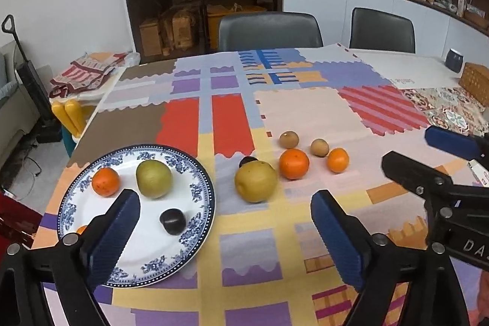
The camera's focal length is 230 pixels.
How wide does the yellow pear at column 255, row 182 measure?
4.9 centimetres
Does the patchwork cloth at column 303, row 106 or the green pear at column 154, row 178 sit farther from the camera?
the patchwork cloth
Of the blue-and-white plate at column 203, row 185 and the dark plum at column 171, row 221, which has the smaller depth?
the dark plum
